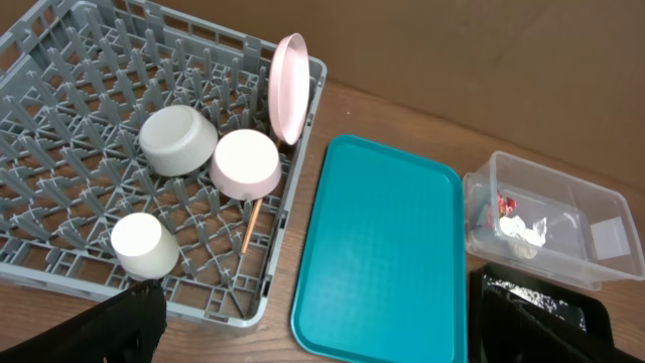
Judging by the image, how wide do you think the pinkish-white bowl seen at x=245, y=163 is?

10.5 centimetres

Is the steel-grey bowl seen at x=177, y=142 nearer the camera than the white cup, or is it the reverse?

the white cup

Tell me if the white cup would slide into a 2.9 centimetres opening without touching the sides. Yes or no?

no

How far should the jaws open to grab the steel-grey bowl seen at x=177, y=142?

10.6 centimetres

Between the wooden chopstick seen at x=250, y=225 and the steel-grey bowl seen at x=177, y=142, what's the distance?

16.6 centimetres

